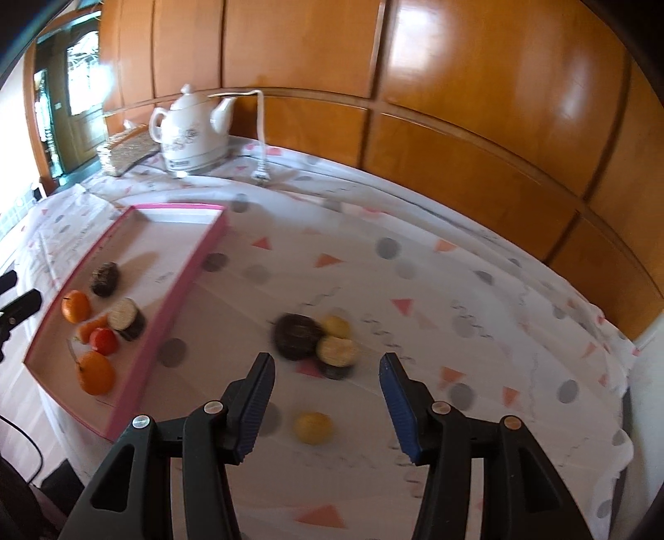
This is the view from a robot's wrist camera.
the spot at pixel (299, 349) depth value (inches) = 8.2
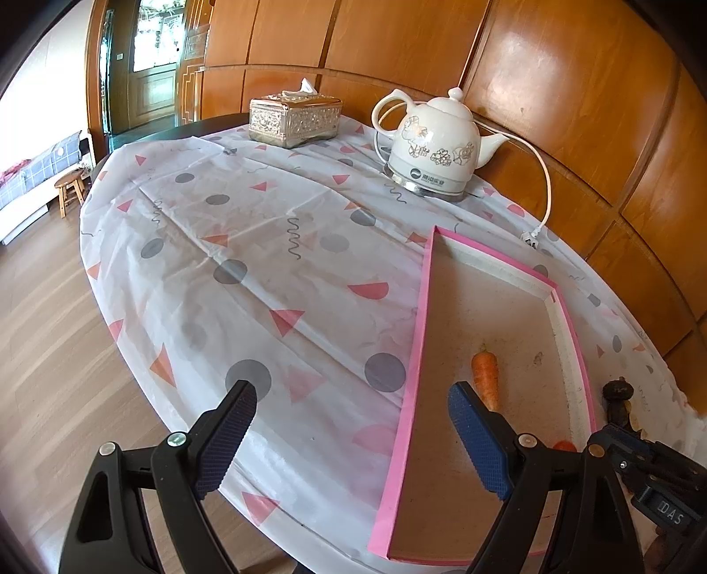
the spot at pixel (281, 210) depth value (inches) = 11.5
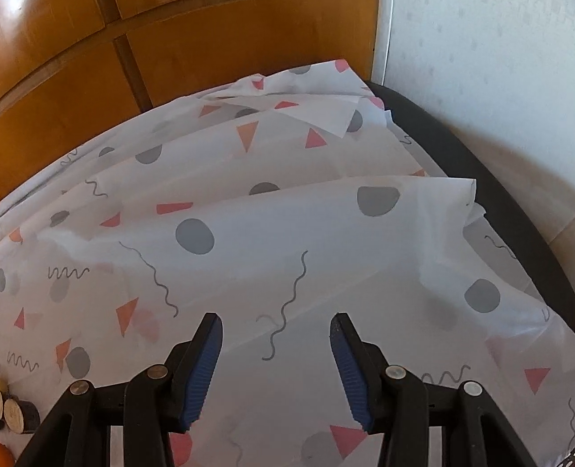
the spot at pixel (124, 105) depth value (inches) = 11.7
